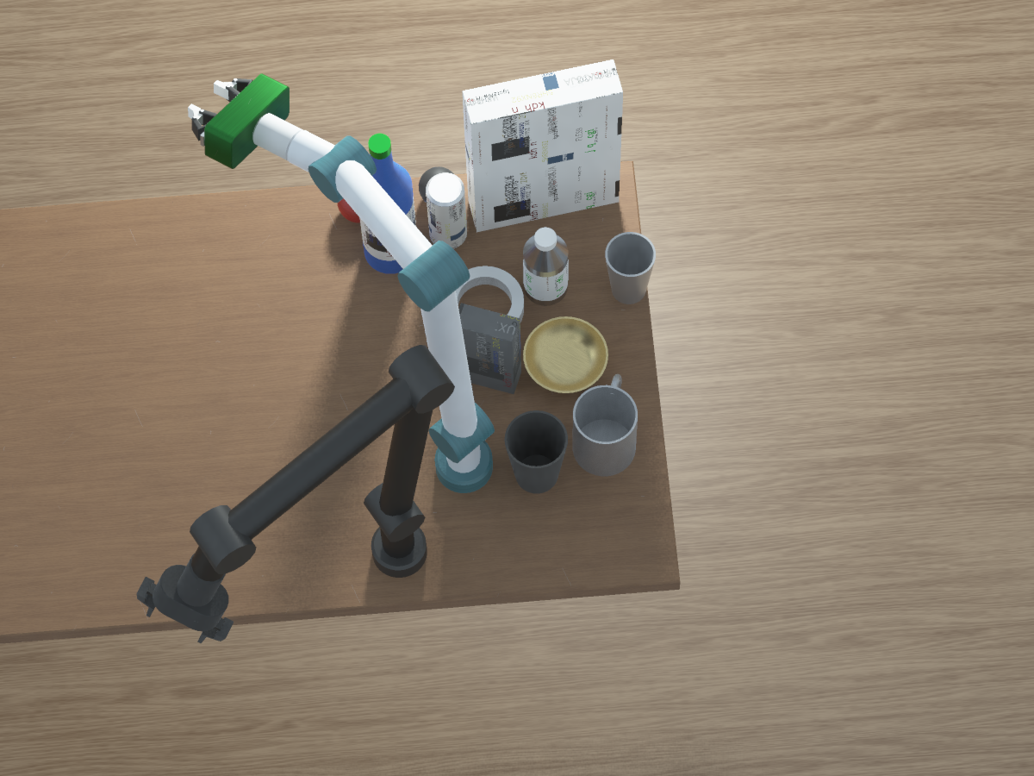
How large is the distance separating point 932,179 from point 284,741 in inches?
57.21

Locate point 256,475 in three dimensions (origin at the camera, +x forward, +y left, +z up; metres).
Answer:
(4.025, 0.355, -0.119)

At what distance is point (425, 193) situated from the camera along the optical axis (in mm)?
4161

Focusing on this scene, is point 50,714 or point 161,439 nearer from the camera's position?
point 161,439

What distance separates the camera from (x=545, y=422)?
3953 millimetres

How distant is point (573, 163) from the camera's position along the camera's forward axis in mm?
4066

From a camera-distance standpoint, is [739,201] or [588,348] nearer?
[588,348]

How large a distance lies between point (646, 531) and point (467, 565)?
0.246m

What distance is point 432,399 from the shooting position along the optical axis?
3543 millimetres

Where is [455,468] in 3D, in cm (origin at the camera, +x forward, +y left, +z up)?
(397.8, 8.3, -10.8)

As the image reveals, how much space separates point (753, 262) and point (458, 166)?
52.8cm

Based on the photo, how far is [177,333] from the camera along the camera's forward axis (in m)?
4.118

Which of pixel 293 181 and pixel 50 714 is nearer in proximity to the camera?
pixel 50 714

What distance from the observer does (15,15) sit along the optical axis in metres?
5.170

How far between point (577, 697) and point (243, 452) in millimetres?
847

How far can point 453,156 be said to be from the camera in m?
5.039

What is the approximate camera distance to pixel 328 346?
410.7cm
